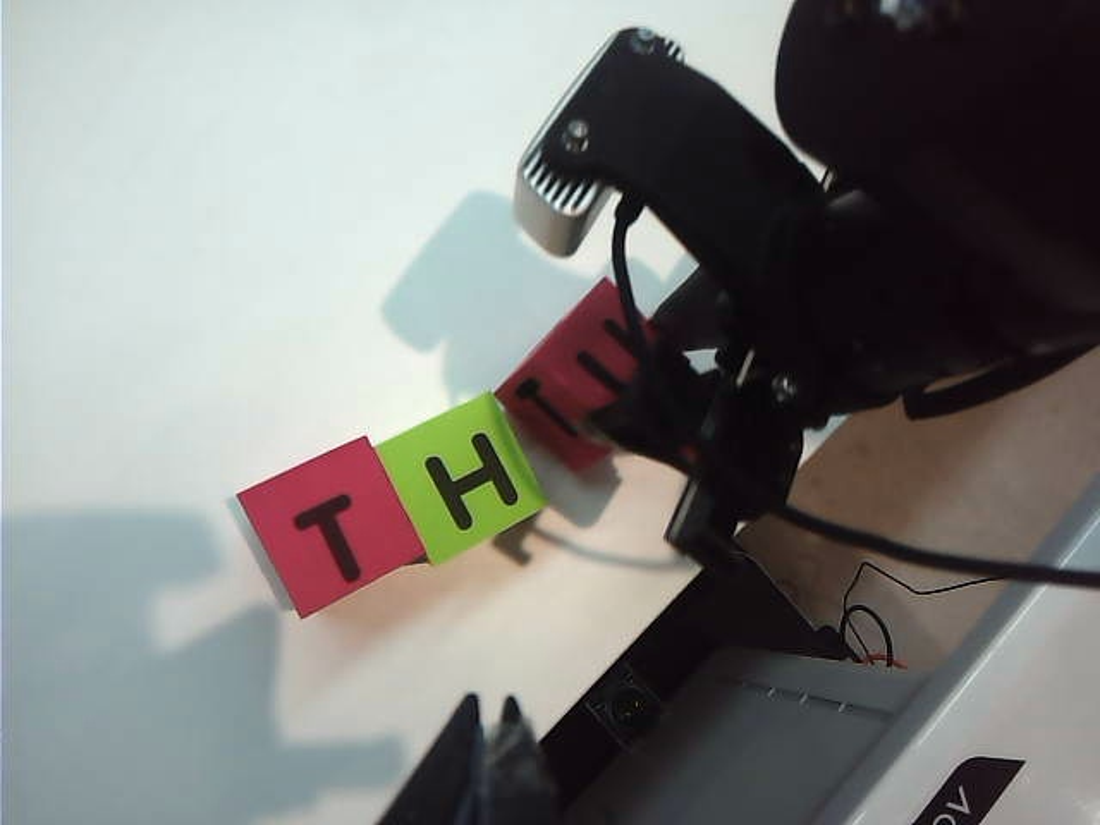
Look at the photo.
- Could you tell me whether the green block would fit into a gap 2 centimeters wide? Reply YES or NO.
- NO
